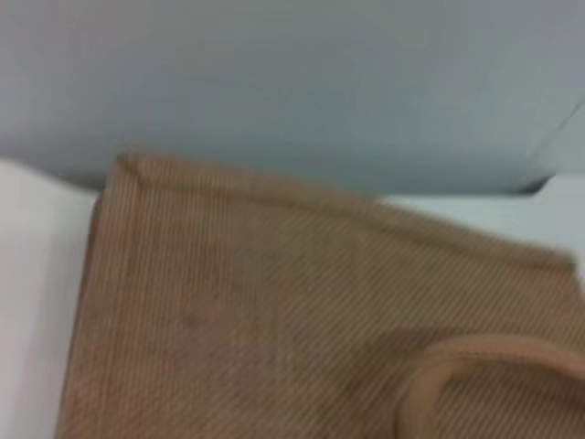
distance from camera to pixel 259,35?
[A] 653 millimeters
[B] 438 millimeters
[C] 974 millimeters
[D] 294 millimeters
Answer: [D] 294 millimeters
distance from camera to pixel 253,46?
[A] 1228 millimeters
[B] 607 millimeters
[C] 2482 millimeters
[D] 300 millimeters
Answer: [D] 300 millimeters
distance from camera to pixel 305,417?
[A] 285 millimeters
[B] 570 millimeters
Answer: [A] 285 millimeters
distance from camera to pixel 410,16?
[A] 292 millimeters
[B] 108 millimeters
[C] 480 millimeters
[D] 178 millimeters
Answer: [A] 292 millimeters
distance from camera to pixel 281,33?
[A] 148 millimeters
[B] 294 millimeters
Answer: [B] 294 millimeters
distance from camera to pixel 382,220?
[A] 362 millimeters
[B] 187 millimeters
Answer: [A] 362 millimeters
